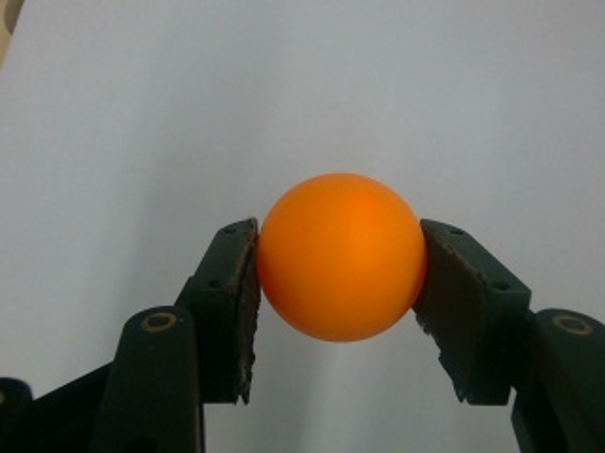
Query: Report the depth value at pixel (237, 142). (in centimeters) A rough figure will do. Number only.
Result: 21
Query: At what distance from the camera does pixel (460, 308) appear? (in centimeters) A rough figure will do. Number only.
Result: 7
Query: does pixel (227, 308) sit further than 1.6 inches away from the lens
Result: Yes
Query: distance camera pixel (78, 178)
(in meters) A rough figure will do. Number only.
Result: 0.21
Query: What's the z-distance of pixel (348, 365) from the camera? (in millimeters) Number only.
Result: 178
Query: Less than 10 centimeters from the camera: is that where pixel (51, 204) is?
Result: No
